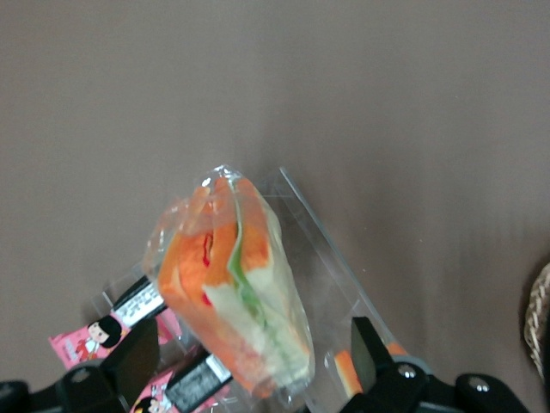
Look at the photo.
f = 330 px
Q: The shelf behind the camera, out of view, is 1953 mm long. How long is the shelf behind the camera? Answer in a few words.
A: 1953 mm
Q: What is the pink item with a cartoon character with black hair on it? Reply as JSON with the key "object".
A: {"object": "wrapped packet"}
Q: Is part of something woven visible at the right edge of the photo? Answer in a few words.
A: Yes, it is.
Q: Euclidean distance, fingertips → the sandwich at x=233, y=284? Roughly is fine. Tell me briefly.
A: The gap between the jaw tips and the sandwich at x=233, y=284 is about 3 centimeters.
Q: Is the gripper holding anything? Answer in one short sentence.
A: The black jaws are apart and don't appear to be holding anything.
